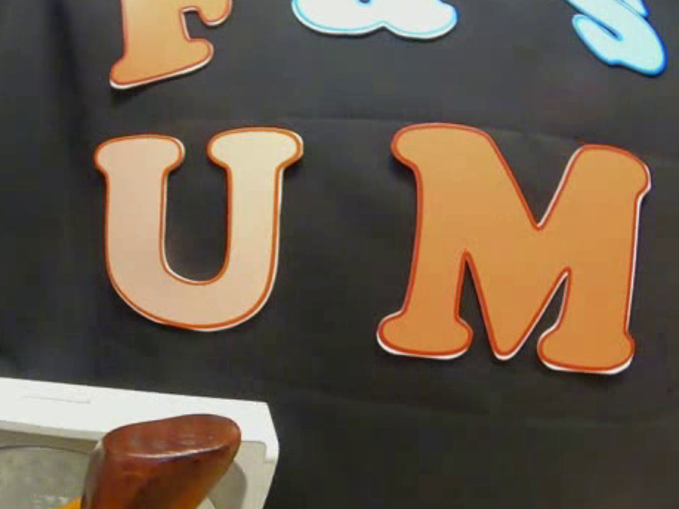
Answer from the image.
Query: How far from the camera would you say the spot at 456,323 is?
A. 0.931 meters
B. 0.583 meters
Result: B
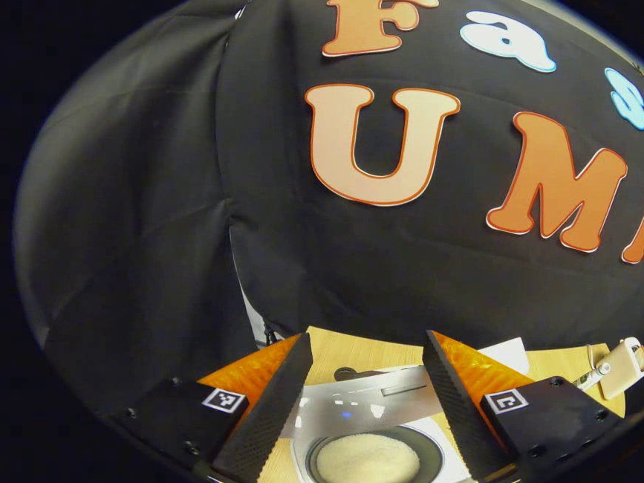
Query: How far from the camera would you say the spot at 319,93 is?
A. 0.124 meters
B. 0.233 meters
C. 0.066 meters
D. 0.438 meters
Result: D
